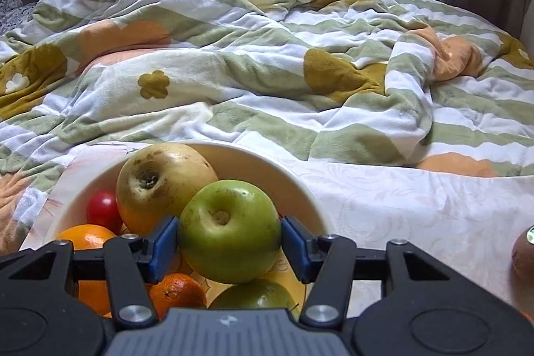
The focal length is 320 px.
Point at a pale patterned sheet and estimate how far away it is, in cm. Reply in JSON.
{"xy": [415, 204], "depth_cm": 21.9}
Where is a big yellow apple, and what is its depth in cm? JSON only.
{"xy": [160, 183], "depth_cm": 18.0}
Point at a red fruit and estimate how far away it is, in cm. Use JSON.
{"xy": [103, 211], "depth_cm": 20.8}
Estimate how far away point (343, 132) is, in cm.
44.1
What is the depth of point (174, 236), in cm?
12.7
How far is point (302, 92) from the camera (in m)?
0.589
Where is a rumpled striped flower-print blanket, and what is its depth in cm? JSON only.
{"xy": [245, 55], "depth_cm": 62.6}
